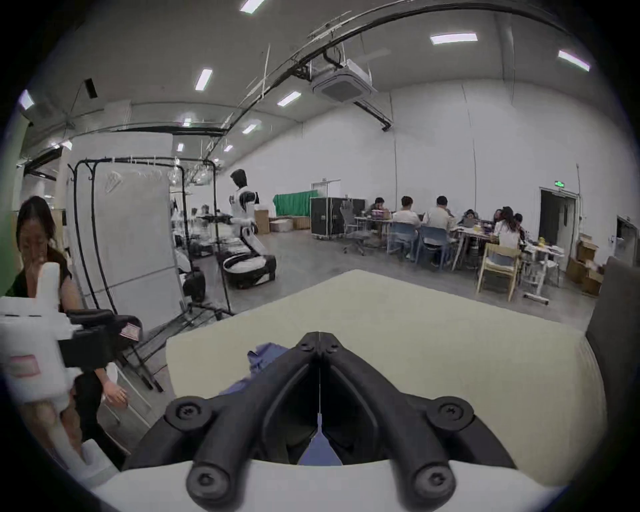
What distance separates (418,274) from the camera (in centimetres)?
283.1

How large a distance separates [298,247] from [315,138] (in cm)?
592.0

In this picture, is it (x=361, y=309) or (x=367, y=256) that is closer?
(x=361, y=309)

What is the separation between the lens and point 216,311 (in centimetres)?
162.1

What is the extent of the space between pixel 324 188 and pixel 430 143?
4.72 meters

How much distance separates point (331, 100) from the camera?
3029 mm

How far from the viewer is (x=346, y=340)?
0.75 meters

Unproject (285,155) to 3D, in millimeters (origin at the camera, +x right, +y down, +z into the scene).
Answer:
(-1742, -5179, 8805)

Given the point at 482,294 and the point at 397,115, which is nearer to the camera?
the point at 482,294

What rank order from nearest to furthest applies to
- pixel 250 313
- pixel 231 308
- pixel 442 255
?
pixel 250 313, pixel 231 308, pixel 442 255

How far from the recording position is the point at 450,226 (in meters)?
2.60

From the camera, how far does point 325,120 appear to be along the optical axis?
706.2 cm

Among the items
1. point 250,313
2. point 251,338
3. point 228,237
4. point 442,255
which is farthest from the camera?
point 228,237

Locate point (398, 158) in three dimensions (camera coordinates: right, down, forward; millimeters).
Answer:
(2618, -3246, 5408)

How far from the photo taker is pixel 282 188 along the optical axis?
932.0 centimetres

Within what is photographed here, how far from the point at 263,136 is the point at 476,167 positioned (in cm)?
939.5

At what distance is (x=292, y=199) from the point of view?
895.1 cm

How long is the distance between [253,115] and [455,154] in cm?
787.2

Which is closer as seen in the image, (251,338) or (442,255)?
(251,338)

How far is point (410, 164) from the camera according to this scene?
516.7cm

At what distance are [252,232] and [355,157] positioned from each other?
19.169ft

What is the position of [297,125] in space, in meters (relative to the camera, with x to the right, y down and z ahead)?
(-1.140, -6.610, 8.111)

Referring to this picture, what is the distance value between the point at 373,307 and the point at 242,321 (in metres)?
0.71
